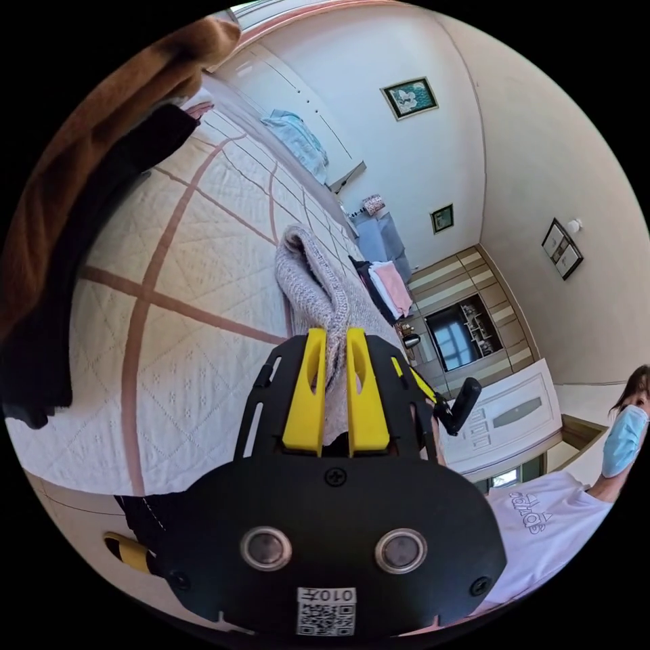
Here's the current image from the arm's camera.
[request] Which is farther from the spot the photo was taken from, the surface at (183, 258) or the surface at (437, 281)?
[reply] The surface at (437, 281)
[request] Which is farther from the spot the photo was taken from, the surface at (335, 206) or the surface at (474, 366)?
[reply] The surface at (474, 366)
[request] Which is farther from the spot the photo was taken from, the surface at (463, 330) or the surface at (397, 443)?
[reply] The surface at (463, 330)
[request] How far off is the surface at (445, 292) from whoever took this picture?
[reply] Approx. 3.83 m
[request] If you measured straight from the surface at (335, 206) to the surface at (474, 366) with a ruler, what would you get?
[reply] Approx. 3.92 m
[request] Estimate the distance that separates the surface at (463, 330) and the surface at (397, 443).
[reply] Approx. 4.56 m
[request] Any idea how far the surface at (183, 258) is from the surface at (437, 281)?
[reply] Approx. 4.80 m
